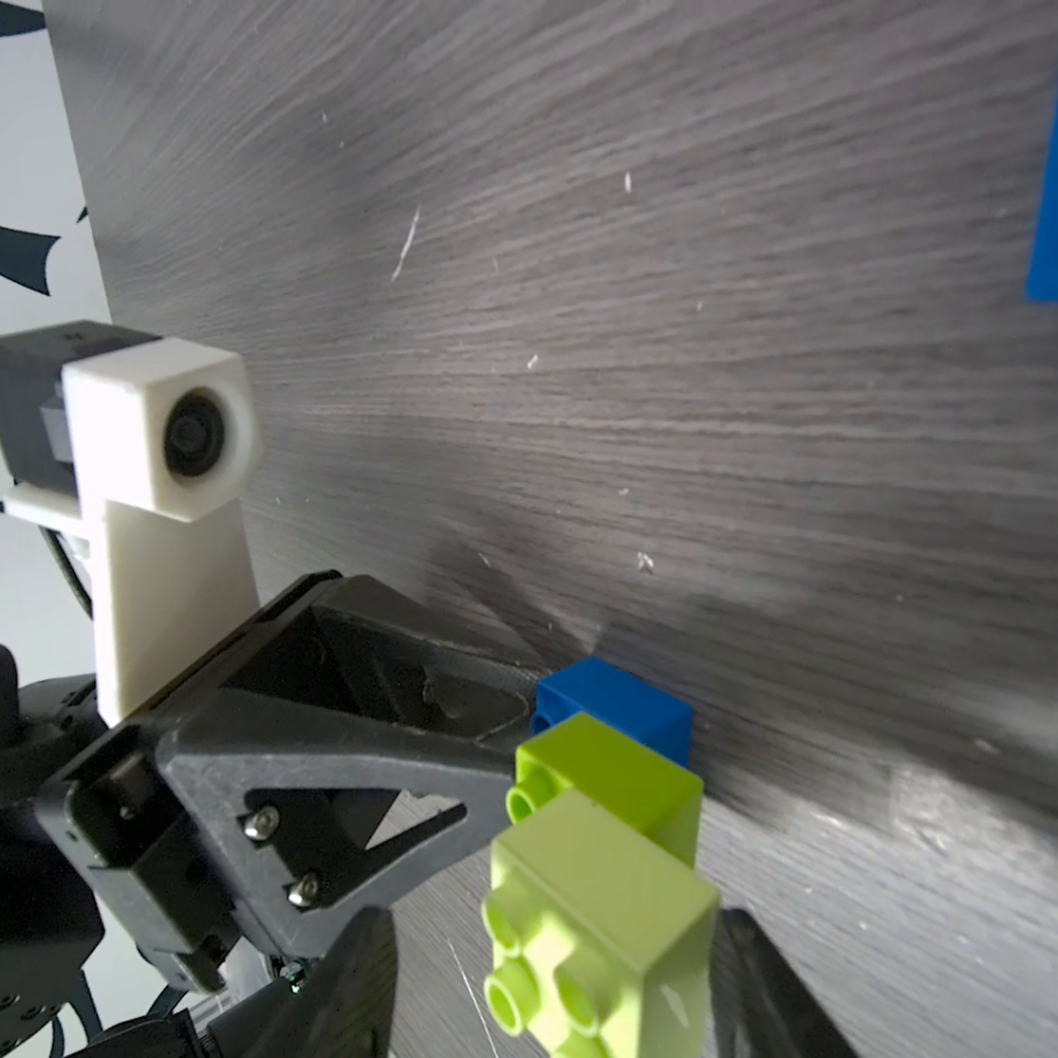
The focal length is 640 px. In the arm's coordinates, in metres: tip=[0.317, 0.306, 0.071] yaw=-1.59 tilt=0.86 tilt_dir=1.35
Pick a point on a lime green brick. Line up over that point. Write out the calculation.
Lime green brick: pixel (602, 915)
Where the gripper would land: (573, 938)
Offset right in the picture ≈ 0.003 m
Offset up in the picture ≈ 0.004 m
Picture right, in the arm's axes = (cos(yaw), sin(yaw)) = (cos(-1.59), sin(-1.59)) = (-0.019, -1.000)
Picture up, in the arm's axes = (-sin(yaw), cos(yaw)) = (1.000, -0.019)
Move = offset right · picture right + offset up · picture up = 0.003 · (-0.019, -1.000) + 0.004 · (1.000, -0.019) = (0.004, -0.003) m
New position = tip + move = (0.317, 0.306) + (0.004, -0.003) = (0.321, 0.303) m
Distance to move = √(0.004² + (-0.003)²) = 0.005 m
Lined up already (within 0.02 m)? 0.005 < 0.02, so yes
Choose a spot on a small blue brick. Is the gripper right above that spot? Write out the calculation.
Small blue brick: pixel (595, 690)
Where the gripper would land: (573, 938)
Offset right in the picture ≈ -0.042 m (measured parallel to the ground, though from here the point appears right of the landing spot)
Offset up in the picture ≈ 0.007 m
Picture right, in the arm's axes = (cos(yaw), sin(yaw)) = (cos(-1.59), sin(-1.59)) = (-0.019, -1.000)
Picture up, in the arm's axes = (-sin(yaw), cos(yaw)) = (1.000, -0.019)
Move = offset right · picture right + offset up · picture up = -0.042 · (-0.019, -1.000) + 0.007 · (1.000, -0.019) = (0.008, 0.042) m
New position = tip + move = (0.317, 0.306) + (0.008, 0.042) = (0.325, 0.348) m
Distance to move = √(0.008² + 0.042²) = 0.043 m
Lined up (within 0.02 m)? 0.043 ≥ 0.02, so no
